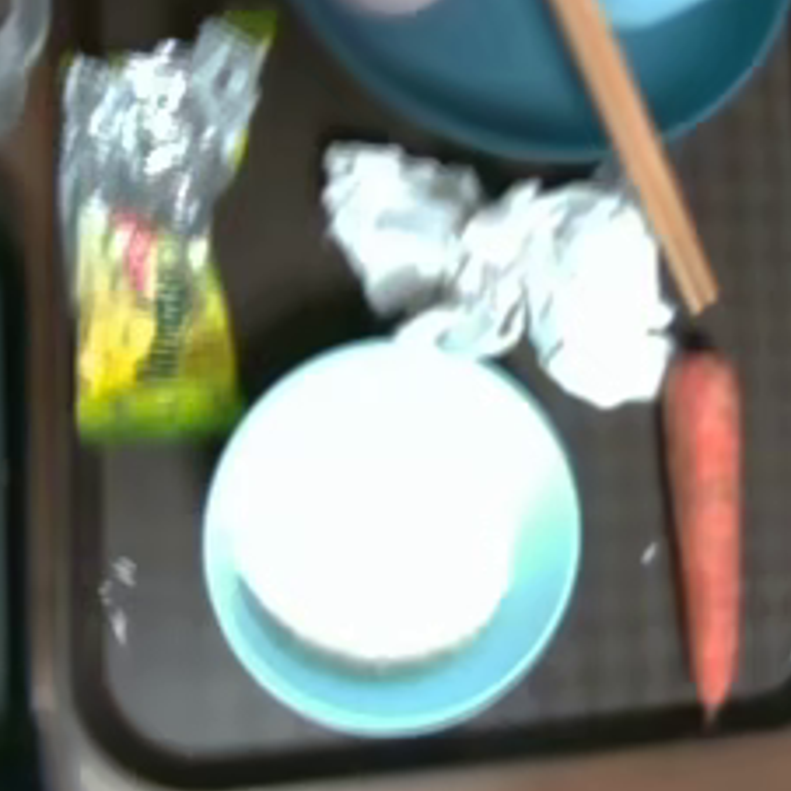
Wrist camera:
To get the carrot at (701,428) more centred, should the arm rotate the camera a bit left? no
For a person standing where the camera is and facing the same way, which hand, right or left, is nearer to the carrot at (701,428)? right
